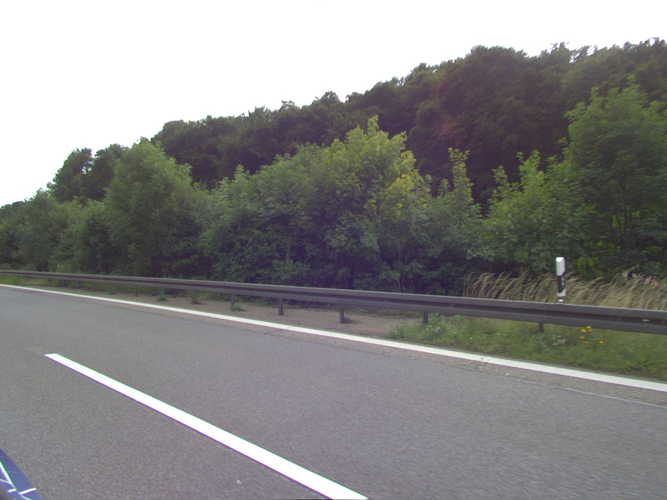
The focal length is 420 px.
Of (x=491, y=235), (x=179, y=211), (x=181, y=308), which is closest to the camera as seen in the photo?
(x=181, y=308)

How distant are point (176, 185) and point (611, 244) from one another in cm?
1653

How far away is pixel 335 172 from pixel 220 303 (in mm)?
6233

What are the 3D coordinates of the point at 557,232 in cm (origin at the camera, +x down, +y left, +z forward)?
(-48, -630, 1184)

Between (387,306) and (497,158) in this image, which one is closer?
(387,306)

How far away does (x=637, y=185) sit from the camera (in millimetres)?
12339

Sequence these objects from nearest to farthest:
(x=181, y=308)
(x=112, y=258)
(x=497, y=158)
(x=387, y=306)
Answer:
(x=387, y=306)
(x=181, y=308)
(x=112, y=258)
(x=497, y=158)

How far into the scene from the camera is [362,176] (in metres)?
14.9

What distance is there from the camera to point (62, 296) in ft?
53.1

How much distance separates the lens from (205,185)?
60.8 feet

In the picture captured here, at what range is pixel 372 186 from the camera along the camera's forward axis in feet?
46.2

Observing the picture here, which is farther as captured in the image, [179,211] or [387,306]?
[179,211]

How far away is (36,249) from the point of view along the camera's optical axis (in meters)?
26.7

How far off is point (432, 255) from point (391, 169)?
3085 millimetres

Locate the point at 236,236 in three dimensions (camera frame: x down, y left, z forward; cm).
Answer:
(-50, 365, 1554)

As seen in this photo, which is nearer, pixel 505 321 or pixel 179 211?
pixel 505 321

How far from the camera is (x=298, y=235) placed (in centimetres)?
1461

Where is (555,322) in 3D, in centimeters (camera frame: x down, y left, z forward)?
(103, -322, 613)

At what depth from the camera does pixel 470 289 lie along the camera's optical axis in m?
13.0

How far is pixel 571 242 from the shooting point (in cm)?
1130

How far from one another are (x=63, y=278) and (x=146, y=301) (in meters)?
8.62

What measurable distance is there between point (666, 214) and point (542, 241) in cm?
422

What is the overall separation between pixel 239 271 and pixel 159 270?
6309 mm
